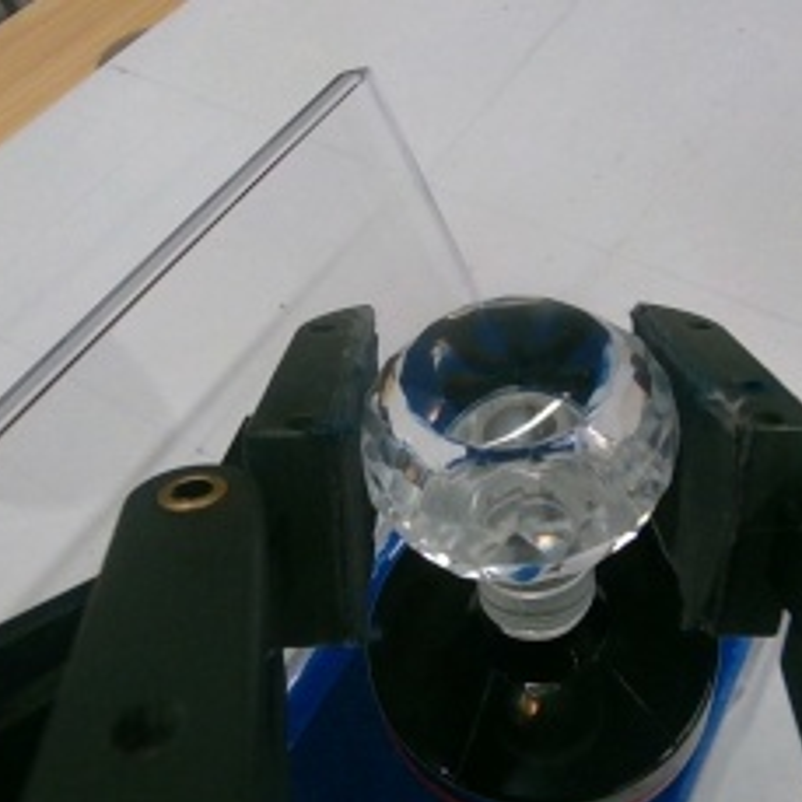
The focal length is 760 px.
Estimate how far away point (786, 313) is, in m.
0.227
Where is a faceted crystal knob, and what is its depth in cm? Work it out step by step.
Pixel: (520, 418)
Edge pixels: (391, 361), (634, 527)
Size in pixels = √((634 - 391)² + (527 - 361)²) = 294 px
Real size ≈ 3.7 cm
Depth = focal length · real size / size in pixels = 760 · 3.7 / 294 = 9.6 cm
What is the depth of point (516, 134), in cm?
27.3
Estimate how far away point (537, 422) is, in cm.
9.3
